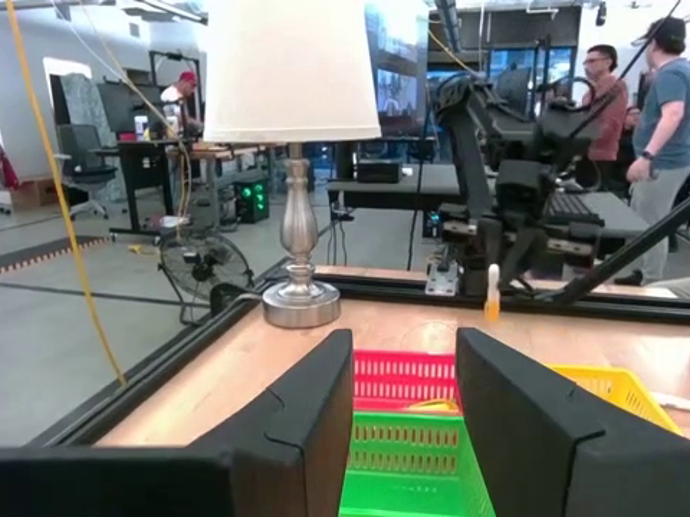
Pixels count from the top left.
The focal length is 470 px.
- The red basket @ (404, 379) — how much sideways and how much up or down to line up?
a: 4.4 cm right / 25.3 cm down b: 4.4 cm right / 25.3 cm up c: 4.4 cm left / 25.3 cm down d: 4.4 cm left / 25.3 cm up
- a
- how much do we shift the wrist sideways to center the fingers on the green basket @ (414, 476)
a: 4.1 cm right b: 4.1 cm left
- a
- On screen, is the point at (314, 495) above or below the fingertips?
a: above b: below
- b
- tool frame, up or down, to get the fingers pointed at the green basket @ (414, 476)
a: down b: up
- a
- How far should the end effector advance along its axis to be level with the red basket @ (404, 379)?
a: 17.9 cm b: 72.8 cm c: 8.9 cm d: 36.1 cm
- d
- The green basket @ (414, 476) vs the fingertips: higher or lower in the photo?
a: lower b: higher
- a
